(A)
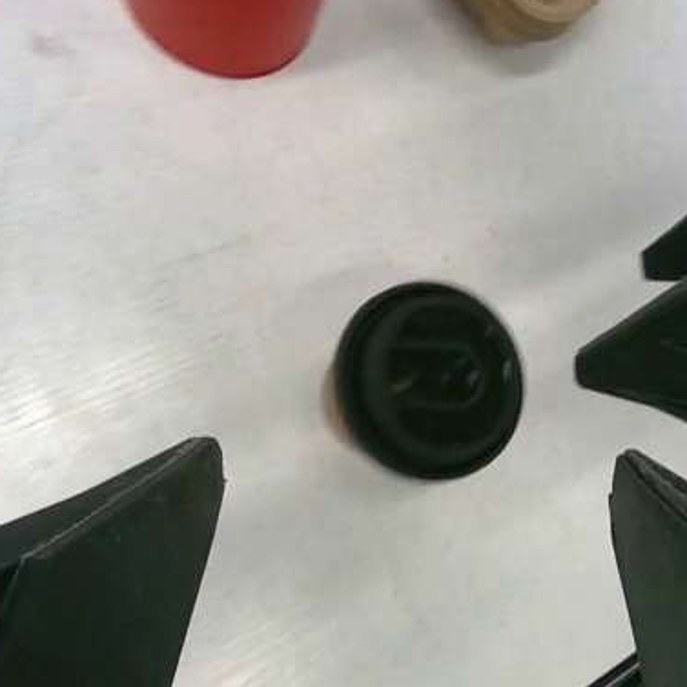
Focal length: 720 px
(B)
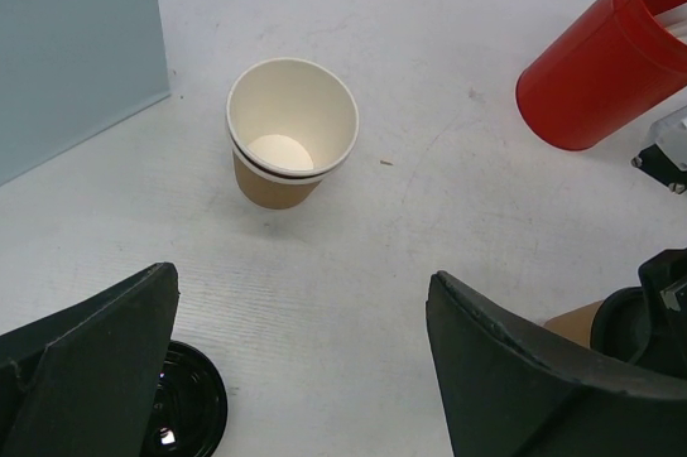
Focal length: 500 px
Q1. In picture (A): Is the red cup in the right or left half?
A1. left

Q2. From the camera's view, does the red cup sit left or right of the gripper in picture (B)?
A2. right

